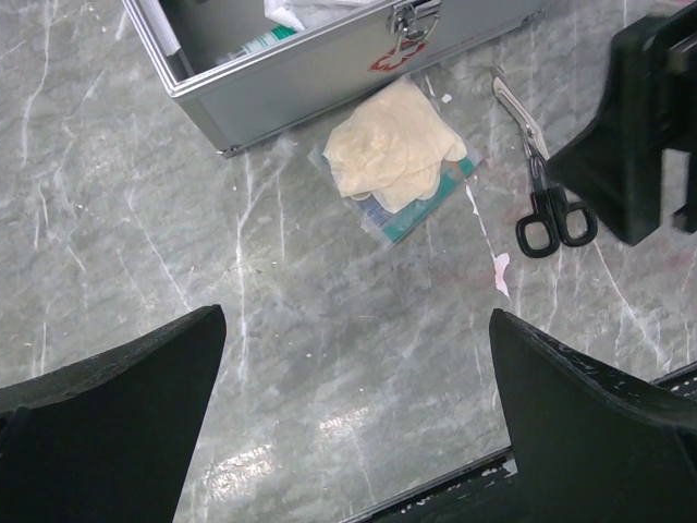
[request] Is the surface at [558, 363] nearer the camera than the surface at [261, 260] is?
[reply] Yes
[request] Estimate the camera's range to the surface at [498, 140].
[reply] 34.0 cm
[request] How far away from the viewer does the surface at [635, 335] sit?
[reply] 34.5 cm
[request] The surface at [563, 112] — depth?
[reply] 34.4 cm
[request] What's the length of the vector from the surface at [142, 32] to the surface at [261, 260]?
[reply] 15.8 cm
